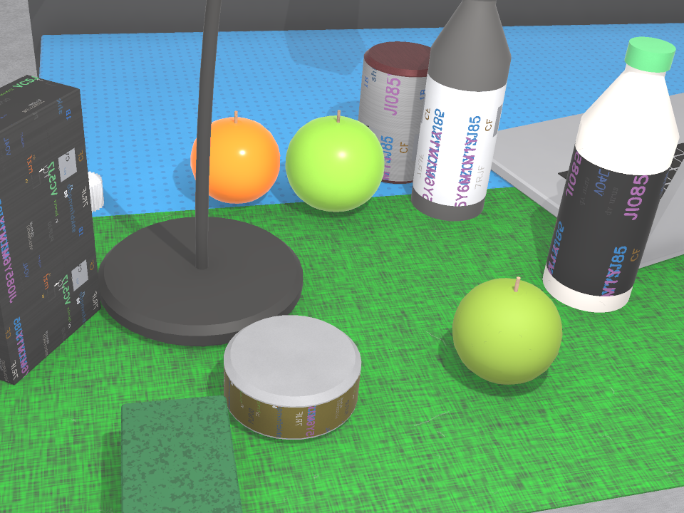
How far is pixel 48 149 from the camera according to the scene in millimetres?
523

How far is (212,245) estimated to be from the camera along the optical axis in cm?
67.2

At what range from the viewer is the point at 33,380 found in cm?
56.4

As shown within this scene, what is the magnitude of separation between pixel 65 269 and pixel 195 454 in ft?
0.550

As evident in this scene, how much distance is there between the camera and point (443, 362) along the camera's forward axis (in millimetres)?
607

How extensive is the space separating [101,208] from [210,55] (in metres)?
0.235

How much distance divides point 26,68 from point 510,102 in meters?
2.506

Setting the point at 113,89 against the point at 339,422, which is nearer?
the point at 339,422

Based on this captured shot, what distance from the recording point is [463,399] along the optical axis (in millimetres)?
578

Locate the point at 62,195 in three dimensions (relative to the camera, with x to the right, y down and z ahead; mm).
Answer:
(-172, -37, 549)

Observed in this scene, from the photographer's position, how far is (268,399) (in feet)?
1.698

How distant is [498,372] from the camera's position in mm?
564

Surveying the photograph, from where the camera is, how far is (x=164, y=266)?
645 mm

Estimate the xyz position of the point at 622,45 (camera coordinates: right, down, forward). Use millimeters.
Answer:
(366, -276, 1167)

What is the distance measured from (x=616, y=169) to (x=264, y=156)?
27.8 centimetres

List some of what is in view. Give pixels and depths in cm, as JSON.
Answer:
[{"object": "bottle", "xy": [614, 184], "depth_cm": 60.9}]

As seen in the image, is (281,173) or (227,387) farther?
(281,173)

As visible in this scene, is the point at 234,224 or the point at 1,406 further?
the point at 234,224
